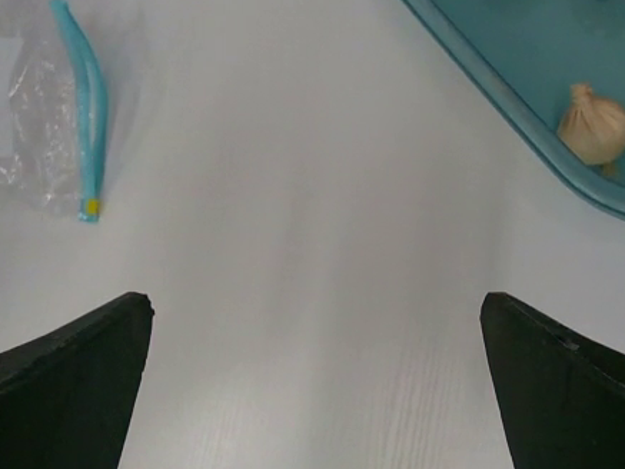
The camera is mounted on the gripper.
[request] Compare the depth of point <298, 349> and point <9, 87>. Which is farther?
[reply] Point <9, 87>
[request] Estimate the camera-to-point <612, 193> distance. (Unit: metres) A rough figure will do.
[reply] 0.29 metres
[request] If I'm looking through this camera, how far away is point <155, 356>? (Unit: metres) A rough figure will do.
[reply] 0.46 metres
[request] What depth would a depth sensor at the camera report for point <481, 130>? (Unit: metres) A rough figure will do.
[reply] 0.41 metres
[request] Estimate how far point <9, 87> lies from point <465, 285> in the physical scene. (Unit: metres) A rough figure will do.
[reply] 0.52 metres
